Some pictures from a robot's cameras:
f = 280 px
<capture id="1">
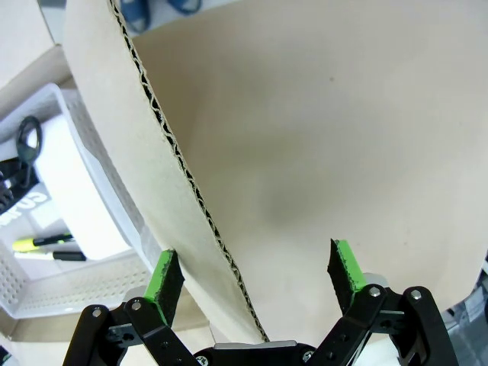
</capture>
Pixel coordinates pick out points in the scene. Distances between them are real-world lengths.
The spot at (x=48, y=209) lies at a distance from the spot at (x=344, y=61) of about 359 millimeters.
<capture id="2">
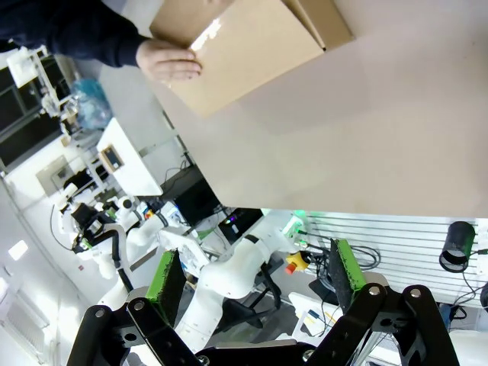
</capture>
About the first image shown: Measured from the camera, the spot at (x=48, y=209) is 280 millimeters away.
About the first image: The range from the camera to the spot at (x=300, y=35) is 219 millimeters.
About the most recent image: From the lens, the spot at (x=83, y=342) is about 76 millimeters away.
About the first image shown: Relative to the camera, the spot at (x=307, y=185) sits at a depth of 272 millimeters.
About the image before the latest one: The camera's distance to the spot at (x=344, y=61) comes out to 224 millimeters.
